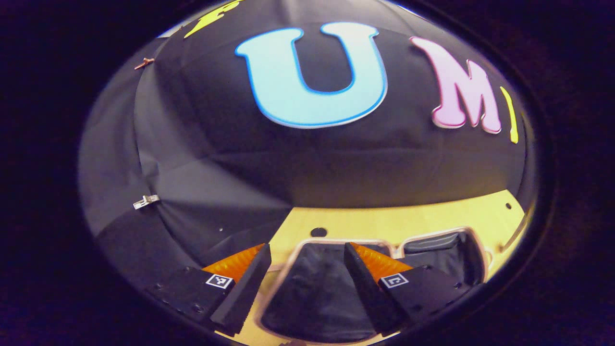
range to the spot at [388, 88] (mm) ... 224
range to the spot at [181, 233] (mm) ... 346
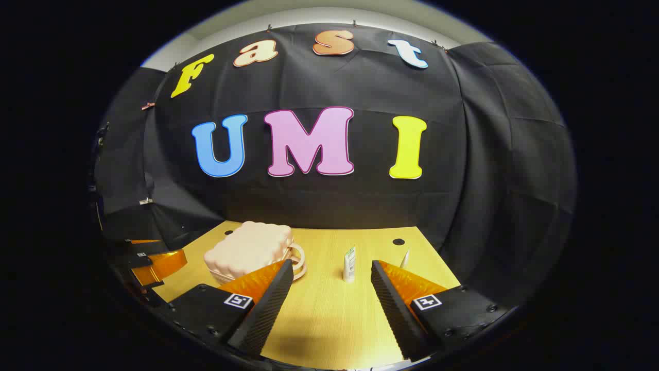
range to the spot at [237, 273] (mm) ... 320
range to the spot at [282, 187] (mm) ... 703
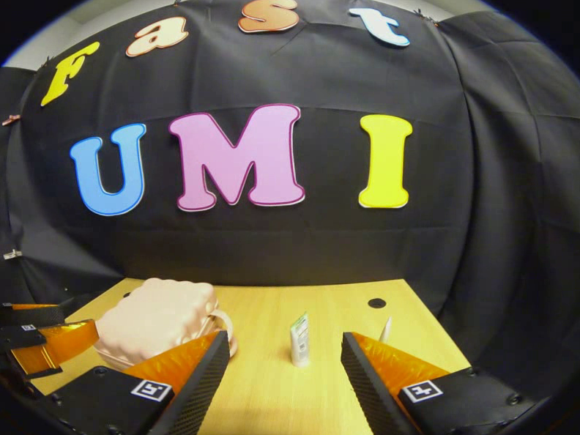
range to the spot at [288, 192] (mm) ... 631
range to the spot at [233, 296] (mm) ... 701
